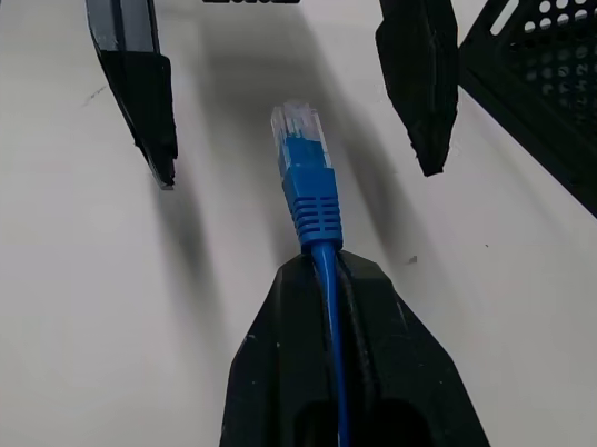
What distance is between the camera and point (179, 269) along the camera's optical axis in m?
0.16

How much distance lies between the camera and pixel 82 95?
191 millimetres

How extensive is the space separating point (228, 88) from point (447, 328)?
0.477ft

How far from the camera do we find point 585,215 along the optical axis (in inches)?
8.70

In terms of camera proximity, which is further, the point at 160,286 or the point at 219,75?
the point at 219,75

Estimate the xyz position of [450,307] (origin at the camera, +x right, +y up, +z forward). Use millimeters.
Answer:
(59, -33, 173)

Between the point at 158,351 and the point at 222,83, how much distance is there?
13.1 centimetres

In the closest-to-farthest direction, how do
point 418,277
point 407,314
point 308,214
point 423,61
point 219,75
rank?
point 407,314 → point 308,214 → point 423,61 → point 418,277 → point 219,75

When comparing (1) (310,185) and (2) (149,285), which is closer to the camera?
(1) (310,185)

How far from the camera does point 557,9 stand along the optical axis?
21.0 cm

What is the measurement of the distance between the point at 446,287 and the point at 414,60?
0.296 ft

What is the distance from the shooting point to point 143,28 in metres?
0.12

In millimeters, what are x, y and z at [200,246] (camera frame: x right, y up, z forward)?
(-37, -9, 166)

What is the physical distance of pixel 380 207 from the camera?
193 millimetres

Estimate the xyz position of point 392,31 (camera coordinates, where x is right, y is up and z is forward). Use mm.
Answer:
(31, 62, 144)

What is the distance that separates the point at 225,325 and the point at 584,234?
17.6cm

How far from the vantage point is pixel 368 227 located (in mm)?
186

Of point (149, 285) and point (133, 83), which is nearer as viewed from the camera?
point (133, 83)

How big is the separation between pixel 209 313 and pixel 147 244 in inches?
1.41

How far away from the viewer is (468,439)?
0.06m

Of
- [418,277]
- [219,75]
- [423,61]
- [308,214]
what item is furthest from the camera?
[219,75]

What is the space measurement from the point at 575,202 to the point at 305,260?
7.72 inches

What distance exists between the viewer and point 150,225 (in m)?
0.17
